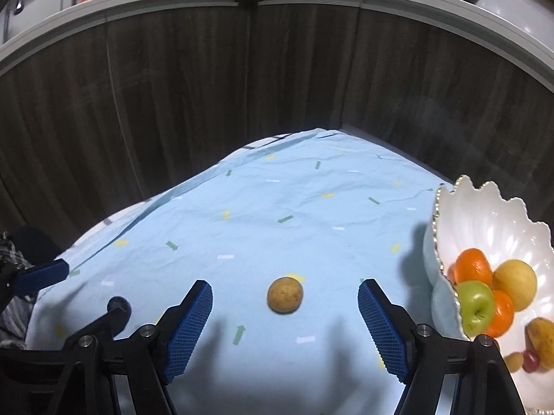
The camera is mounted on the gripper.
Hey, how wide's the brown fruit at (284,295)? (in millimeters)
27 mm
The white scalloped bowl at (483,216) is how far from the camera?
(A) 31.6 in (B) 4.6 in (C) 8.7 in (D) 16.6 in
C
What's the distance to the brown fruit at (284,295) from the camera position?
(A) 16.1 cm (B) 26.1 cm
A
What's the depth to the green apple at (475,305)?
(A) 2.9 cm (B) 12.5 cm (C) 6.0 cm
B
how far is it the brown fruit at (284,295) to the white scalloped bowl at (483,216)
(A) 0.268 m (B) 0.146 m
A
